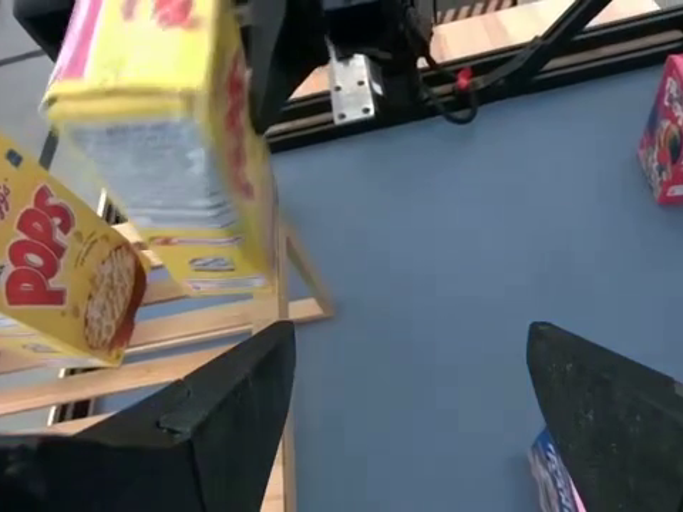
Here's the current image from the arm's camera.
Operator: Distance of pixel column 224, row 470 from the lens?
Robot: 7.0 centimetres
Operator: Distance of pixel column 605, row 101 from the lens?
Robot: 50.7 centimetres
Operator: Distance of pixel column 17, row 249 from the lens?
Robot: 21.6 centimetres
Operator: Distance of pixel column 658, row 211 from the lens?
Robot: 42.3 centimetres
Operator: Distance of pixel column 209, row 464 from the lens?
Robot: 6.5 centimetres
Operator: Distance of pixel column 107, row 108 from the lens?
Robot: 13.5 centimetres
